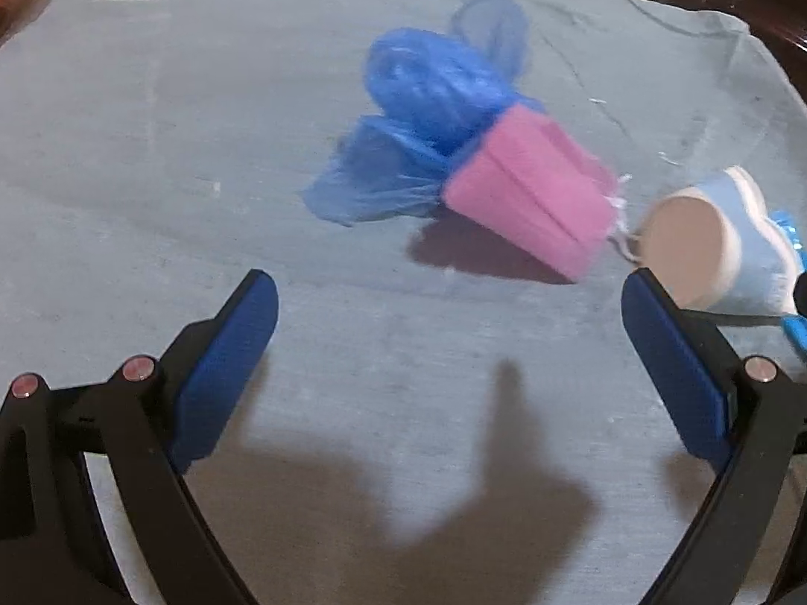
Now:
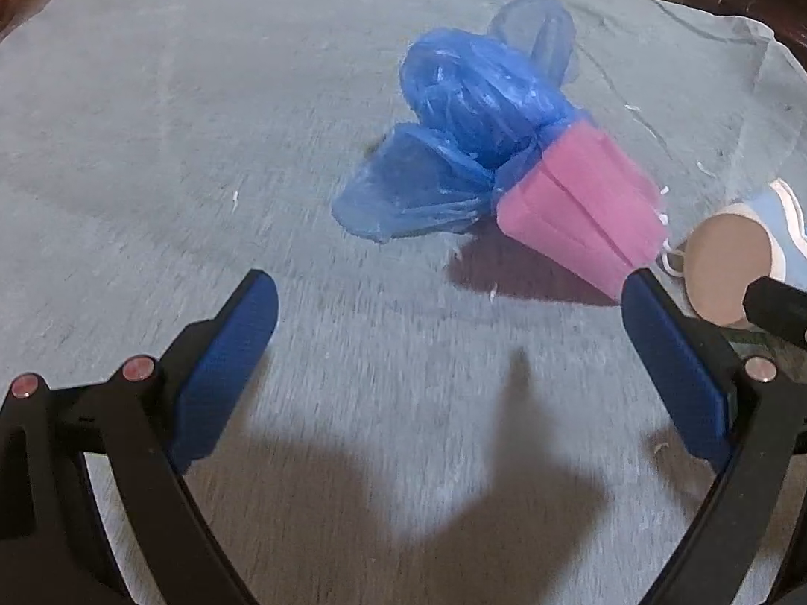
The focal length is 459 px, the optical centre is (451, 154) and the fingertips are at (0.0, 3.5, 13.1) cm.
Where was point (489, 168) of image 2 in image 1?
[444, 154]
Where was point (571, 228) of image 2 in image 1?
[517, 208]
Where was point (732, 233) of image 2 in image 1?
[684, 215]
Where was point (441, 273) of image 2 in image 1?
[402, 254]
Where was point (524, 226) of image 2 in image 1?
[474, 206]
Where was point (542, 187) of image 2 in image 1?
[486, 169]
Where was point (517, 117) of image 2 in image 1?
[467, 106]
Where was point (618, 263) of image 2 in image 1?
[565, 241]
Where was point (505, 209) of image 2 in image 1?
[455, 190]
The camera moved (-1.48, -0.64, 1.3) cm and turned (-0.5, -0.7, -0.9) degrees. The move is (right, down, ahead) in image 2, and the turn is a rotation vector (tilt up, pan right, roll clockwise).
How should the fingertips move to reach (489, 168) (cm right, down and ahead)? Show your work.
Match in image 1: (444, 154)
Lens distortion: small
Corrected for the turn = (444, 154) rotated by (0.5, 0.7, 0.9) degrees = (450, 150)
Shift in x = 450 - 489 = -39 px
Pixels from centre = 450 - 451 = -1 px
Depth = (focal length * move right - pixels from centre * move ahead) / shift = (459 * (-1.48) - (-1) * 1.3) / (-39) = (-679.32 - (-1.3)) / (-39) = -678.02 / (-39) = 17.4 cm
Right of the camera = (x - centre x) * depth / focal length = (489 - 451) * 17.4 / 459 = 1.4 cm
Down from the camera = (y - centre y) * depth / focal length = (168 - 154) * 17.4 / 459 = 0.5 cm
Offset = (right, down, depth) - fingertips = (1.4, 0.5, 17.4) - (0.0, 3.5, 13.1) = (1.4, -3.0, 4.3) cm
Between the fingers? no
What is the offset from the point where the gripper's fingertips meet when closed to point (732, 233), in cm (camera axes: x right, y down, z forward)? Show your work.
Match in image 1: (684, 215)
Lens distortion: too large to triangulate
Depth by eye ≈ 15.7 cm
Right of the camera ≈ 11.3 cm
Down from the camera ≈ 3.2 cm
Offset = (right, down, depth) - fingertips = (11.3, 3.2, 15.7) - (0.0, 3.5, 13.1) = (11.3, -0.3, 2.6) cm
Between the fingers? no
